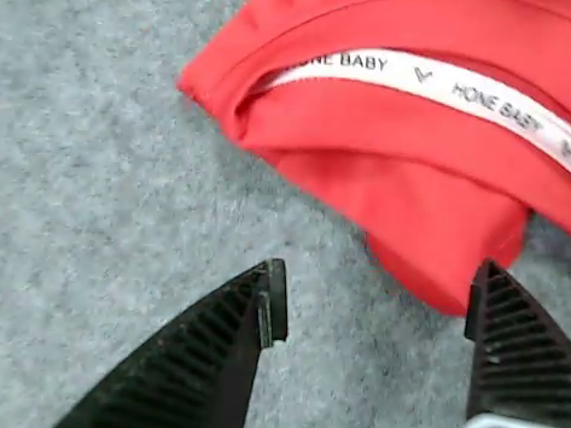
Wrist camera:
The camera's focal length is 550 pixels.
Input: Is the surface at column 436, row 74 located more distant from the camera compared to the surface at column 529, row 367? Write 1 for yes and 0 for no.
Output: 1
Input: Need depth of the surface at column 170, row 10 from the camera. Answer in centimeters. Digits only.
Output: 16.8
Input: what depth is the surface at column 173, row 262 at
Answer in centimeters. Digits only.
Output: 17.4
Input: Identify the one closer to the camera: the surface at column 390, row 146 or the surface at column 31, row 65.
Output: surface at column 390, row 146
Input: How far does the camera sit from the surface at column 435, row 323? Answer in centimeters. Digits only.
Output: 17.4
